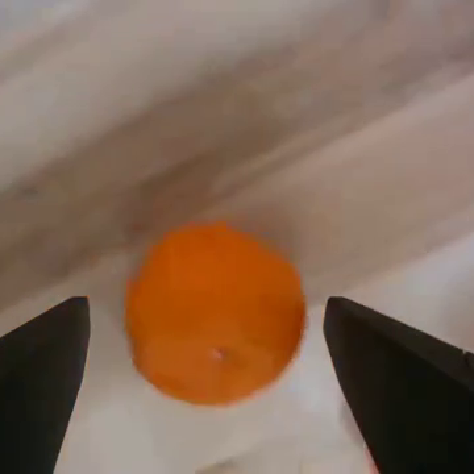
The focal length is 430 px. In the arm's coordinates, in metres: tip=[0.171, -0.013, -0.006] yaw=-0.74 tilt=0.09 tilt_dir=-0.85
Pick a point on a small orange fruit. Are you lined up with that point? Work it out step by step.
Small orange fruit: at (212, 314)
Going straight down, the gripper lands at: (216, 315)
Error right in the picture: about -0.003 m
Error up in the picture: about 0.011 m
Picture right, in the arm's axes = (cos(yaw), sin(yaw)) = (cos(-0.74), sin(-0.74)) = (0.738, -0.674)
Picture up, in the arm's axes = (-sin(yaw), cos(yaw)) = (0.674, 0.738)
Move = error right * picture right + error up * picture up = -0.003 * (0.738, -0.674) + 0.011 * (0.674, 0.738) = (0.005, 0.010) m
Target = tip + move = (0.171, -0.013) + (0.005, 0.010) = (0.176, -0.003) m
Length of the move = sqrt(0.005^2 + 0.010^2) = 0.011 m
Lined up (within 0.02 m)? 0.011 < 0.02, so yes
